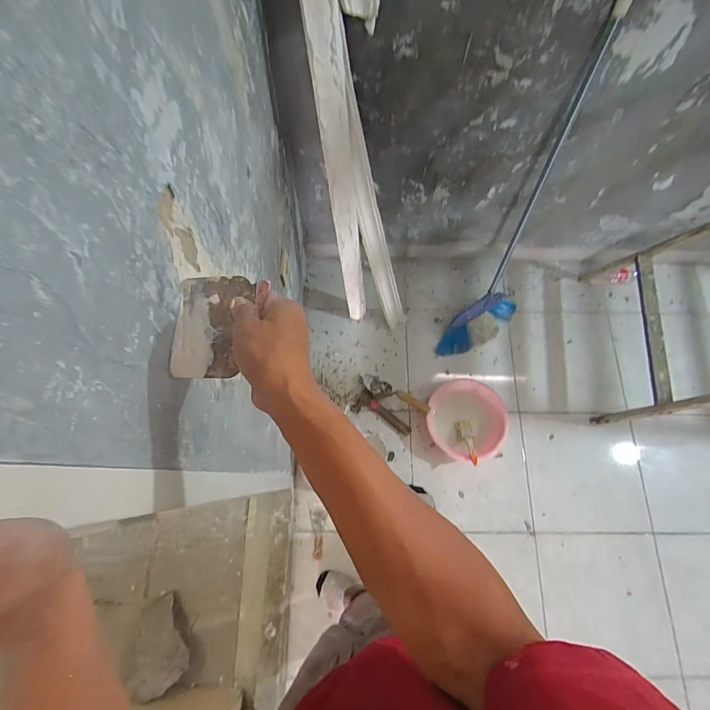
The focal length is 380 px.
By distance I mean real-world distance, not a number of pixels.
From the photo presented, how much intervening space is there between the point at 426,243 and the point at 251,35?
3.147ft

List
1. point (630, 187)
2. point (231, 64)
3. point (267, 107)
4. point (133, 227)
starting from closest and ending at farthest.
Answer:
point (133, 227)
point (231, 64)
point (267, 107)
point (630, 187)

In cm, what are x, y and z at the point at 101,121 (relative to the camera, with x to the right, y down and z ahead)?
(-17.3, -16.0, 26.3)

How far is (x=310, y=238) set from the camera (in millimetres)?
1487

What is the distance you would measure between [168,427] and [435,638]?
0.298 metres

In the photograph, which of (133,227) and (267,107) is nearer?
(133,227)

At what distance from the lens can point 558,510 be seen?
1.315 meters

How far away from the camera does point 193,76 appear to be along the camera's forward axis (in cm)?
40.8

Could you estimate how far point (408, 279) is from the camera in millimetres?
1573

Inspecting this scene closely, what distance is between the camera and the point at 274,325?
1.059 ft

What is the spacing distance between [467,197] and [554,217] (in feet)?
1.085

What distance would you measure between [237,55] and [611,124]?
2.992ft

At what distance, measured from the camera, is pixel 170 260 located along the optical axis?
372 millimetres

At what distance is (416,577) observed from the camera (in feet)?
0.914

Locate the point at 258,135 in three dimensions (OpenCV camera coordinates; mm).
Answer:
(-174, -398, 694)

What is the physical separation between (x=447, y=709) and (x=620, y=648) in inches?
53.30

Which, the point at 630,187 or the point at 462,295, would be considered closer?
the point at 630,187

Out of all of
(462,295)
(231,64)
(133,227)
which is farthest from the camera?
(462,295)

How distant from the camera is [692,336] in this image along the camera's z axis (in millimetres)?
1533

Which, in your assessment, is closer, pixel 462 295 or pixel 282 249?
pixel 282 249

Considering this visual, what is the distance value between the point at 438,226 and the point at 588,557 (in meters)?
1.220

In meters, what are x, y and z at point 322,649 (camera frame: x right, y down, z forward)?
(-0.061, 0.548, 0.716)

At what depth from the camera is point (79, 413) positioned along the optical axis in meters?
0.253
